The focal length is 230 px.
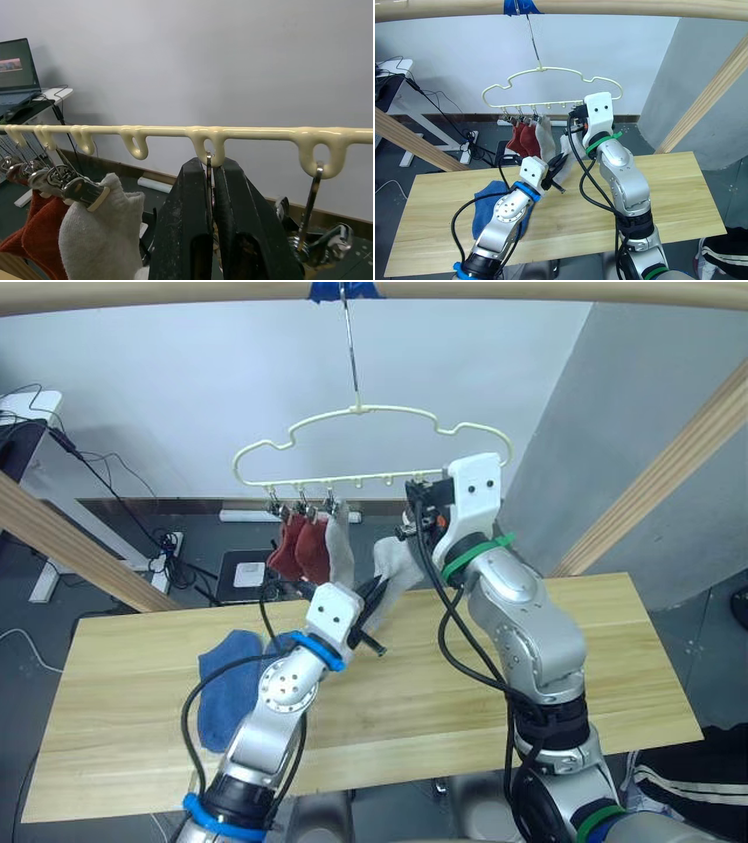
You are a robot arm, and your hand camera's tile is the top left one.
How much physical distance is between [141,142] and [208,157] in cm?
3.4

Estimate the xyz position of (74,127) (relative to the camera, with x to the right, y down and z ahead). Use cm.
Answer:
(-6.3, -0.6, 12.6)

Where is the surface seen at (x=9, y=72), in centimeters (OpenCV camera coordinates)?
(-82.6, -30.9, 104.5)

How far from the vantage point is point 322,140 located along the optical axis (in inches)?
3.14

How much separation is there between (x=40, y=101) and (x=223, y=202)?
109.7cm

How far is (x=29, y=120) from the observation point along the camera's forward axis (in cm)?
87.4

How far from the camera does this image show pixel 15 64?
102.4 centimetres

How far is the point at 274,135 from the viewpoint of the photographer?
8.5 cm

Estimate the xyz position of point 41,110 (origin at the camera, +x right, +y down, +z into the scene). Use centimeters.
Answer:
(-58.2, -11.2, 90.1)

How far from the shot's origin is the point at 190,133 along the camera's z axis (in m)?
0.096

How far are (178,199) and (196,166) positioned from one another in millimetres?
18

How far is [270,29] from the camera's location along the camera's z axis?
0.677 meters

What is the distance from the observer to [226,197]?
71 mm

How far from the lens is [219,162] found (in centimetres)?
8.9

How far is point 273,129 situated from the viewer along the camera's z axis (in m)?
0.085

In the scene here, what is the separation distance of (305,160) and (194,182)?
0.045 m
